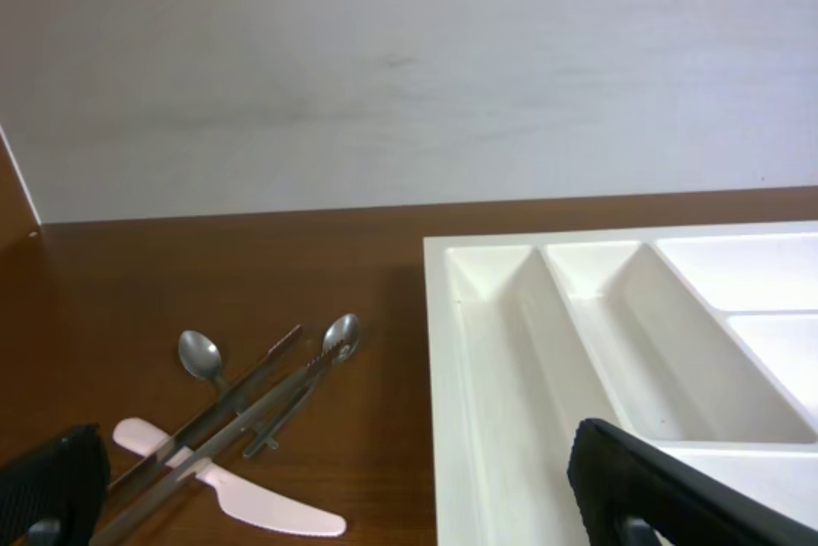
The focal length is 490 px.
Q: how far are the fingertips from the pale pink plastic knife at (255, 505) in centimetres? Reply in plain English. Close to 20.6cm.
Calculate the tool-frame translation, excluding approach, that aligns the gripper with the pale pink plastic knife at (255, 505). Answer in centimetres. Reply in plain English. Move 4.8cm left and 16.3cm down.
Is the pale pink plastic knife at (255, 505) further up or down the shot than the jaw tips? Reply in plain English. In the shot, the pale pink plastic knife at (255, 505) appears further down.
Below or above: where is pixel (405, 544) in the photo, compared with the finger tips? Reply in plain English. Pixel (405, 544) appears below the finger tips in the photo.
